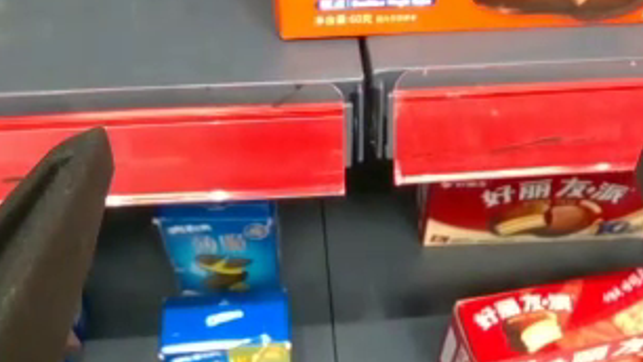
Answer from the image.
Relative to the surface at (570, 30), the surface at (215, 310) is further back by eighteen centimetres.
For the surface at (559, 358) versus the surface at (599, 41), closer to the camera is the surface at (599, 41).
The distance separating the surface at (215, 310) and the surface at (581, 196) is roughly thirty-four centimetres.
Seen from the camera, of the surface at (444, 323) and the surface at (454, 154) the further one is the surface at (444, 323).
